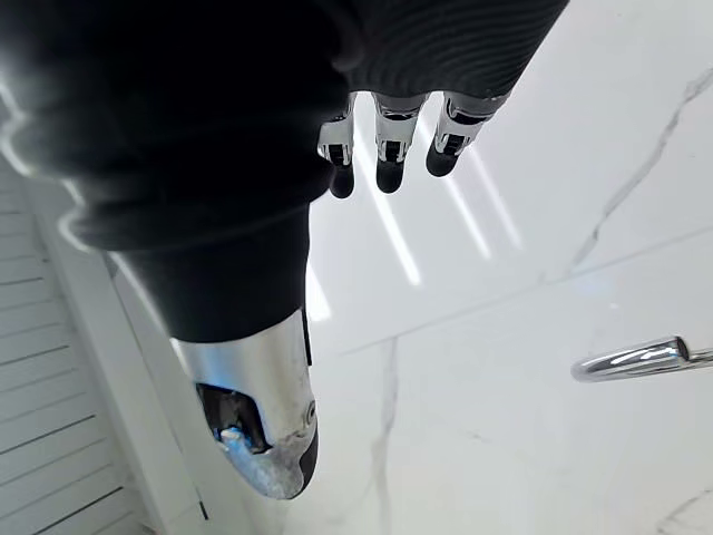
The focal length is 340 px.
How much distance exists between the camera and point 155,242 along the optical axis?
4.9cm

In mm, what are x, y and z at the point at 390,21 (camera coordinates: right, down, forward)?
(7, -45, 59)

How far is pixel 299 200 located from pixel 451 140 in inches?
4.86

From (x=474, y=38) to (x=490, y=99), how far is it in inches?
1.32

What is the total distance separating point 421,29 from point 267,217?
4.6 cm

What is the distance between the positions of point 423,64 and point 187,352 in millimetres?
73

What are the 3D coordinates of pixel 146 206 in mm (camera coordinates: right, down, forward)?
(-29, -10, 48)

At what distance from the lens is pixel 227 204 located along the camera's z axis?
4.5 cm

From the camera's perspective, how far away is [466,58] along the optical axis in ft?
0.222

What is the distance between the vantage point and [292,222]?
54 mm

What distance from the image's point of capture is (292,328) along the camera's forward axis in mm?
62

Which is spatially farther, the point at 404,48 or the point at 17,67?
the point at 404,48

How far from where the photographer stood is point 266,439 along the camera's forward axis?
2.64 inches

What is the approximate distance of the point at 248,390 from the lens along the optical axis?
2.42 inches

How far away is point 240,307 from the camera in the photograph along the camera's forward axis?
0.176 ft

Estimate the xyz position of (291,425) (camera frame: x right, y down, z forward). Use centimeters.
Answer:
(-1.2, 3.0, 6.9)

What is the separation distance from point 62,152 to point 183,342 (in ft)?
0.109

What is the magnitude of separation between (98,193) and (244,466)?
0.060 m

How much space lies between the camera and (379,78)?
0.239 feet
